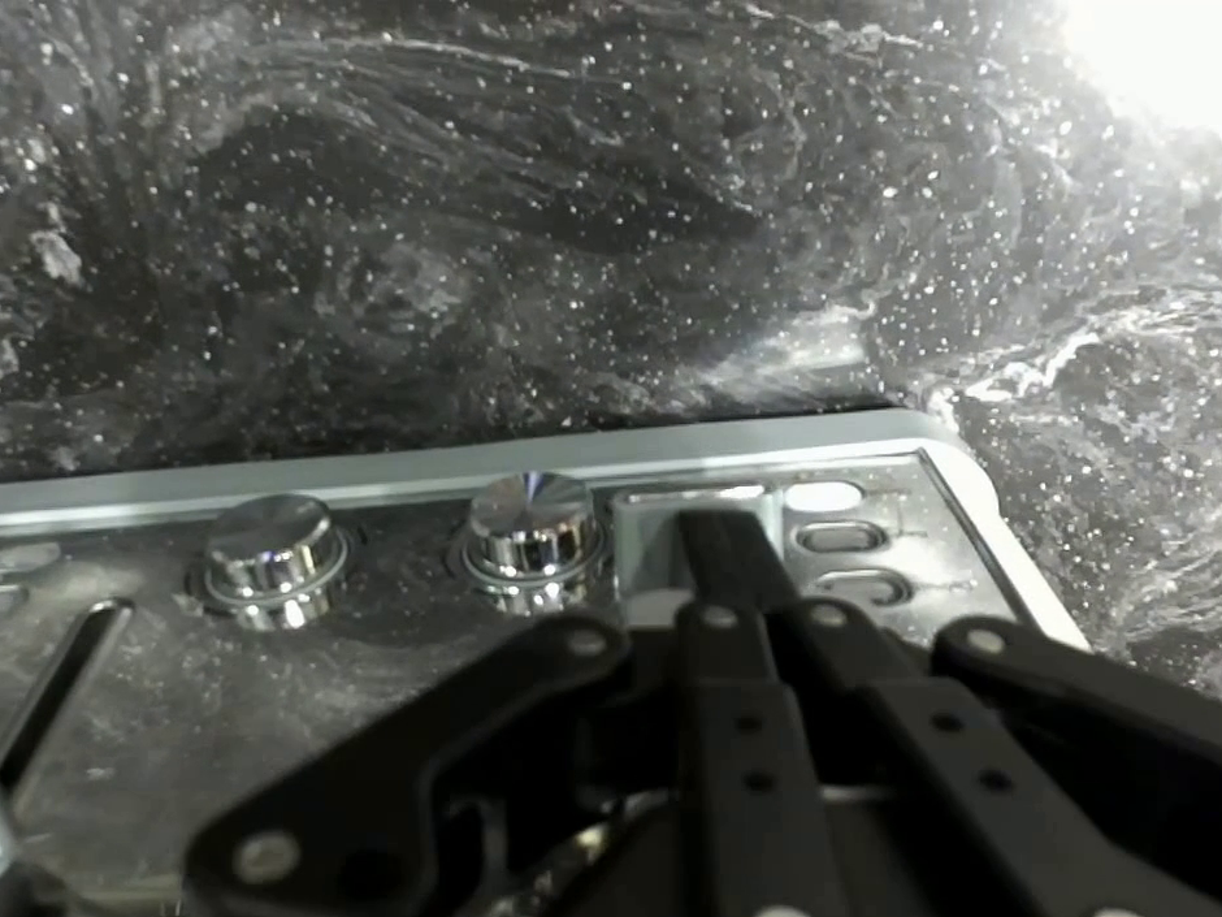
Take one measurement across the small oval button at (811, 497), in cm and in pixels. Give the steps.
Actual size ≈ 1.7 cm
Opposite edges: (785, 497), (862, 497)
Size in the image = 862 − 785 = 77 px
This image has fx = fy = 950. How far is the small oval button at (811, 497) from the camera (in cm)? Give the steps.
Depth = focal length × actual size / size in the image = 950 × 1.7 / 77 = 21.0 cm
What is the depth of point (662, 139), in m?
0.216
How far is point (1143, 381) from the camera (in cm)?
24.3
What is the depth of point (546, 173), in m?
0.219
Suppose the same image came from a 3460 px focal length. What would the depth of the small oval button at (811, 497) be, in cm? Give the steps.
Depth = focal length × actual size / size in the image = 3460 × 1.7 / 77 = 76.4 cm
